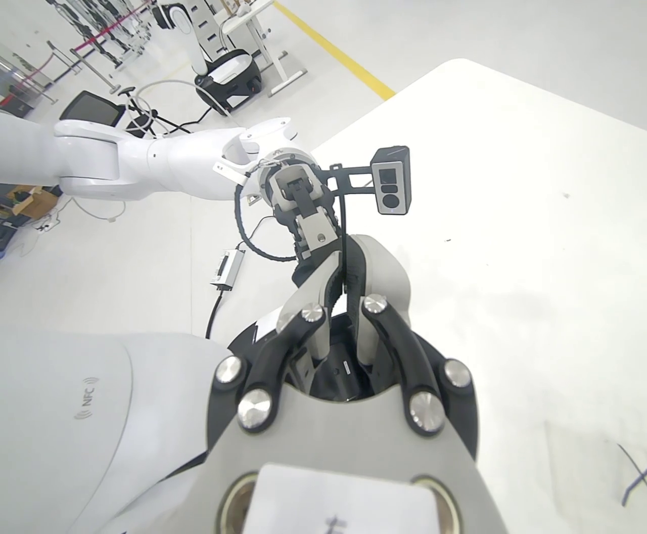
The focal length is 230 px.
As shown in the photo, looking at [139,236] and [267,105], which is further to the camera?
[267,105]

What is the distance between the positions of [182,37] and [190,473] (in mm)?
3121

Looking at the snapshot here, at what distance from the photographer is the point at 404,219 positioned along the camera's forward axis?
1.587 feet

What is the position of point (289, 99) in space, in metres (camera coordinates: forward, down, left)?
(2.250, -1.502, 0.538)

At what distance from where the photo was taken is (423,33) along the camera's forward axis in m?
1.950

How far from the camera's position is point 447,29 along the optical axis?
1.865 m

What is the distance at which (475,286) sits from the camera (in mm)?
383

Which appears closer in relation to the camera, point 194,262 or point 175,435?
point 175,435

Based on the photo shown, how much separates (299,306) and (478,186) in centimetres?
49.6

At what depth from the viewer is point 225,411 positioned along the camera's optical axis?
0.201 feet

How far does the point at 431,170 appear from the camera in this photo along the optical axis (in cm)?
51.5

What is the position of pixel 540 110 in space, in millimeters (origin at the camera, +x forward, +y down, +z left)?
(486, -298, -426)

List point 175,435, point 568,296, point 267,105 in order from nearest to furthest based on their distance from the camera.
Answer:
point 175,435 < point 568,296 < point 267,105

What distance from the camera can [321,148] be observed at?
68.4 cm

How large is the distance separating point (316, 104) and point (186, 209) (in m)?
1.514

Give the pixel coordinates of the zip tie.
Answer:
[344,228]

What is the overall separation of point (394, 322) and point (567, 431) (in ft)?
1.267

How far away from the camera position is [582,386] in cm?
29.2
